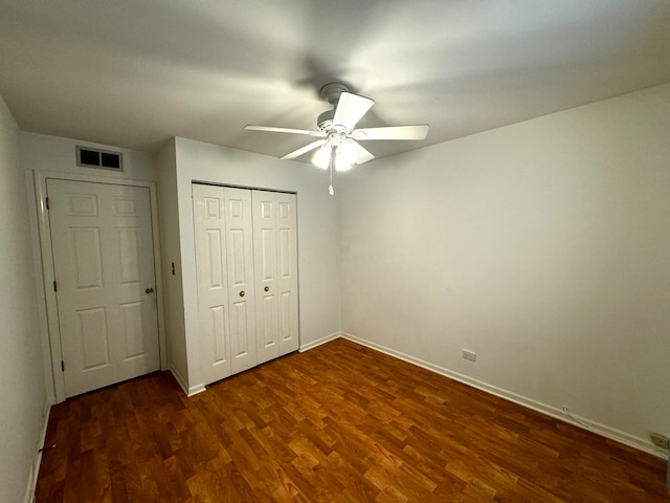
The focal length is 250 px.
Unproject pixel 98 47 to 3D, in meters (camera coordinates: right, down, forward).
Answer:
(-1.07, -0.93, 1.16)

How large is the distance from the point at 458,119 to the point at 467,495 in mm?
2475

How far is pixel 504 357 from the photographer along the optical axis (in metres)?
2.24

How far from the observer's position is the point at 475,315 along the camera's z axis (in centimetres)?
238

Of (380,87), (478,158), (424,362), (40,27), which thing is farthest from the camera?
(424,362)

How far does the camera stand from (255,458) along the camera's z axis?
1671 millimetres

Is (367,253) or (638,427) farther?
(367,253)

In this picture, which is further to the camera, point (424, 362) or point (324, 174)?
point (324, 174)

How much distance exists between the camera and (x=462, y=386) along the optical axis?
7.98 ft

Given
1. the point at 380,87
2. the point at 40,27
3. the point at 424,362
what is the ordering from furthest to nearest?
the point at 424,362 → the point at 380,87 → the point at 40,27

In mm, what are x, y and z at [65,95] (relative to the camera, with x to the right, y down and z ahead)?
(-1634, -943, 1544)

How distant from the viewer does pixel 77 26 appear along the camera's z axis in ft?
3.41

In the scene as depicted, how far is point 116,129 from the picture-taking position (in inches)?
80.0

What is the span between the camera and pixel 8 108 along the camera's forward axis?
166 cm

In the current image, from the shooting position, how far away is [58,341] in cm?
223

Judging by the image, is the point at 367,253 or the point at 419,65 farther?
the point at 367,253

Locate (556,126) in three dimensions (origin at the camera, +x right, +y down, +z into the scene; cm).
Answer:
(165, -93, 190)

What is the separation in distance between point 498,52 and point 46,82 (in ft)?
7.88

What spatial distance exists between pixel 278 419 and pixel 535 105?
3.01 metres

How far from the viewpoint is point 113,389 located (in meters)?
2.44

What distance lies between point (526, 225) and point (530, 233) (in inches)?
2.6

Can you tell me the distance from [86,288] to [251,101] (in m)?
2.29

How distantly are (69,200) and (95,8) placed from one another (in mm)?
1972
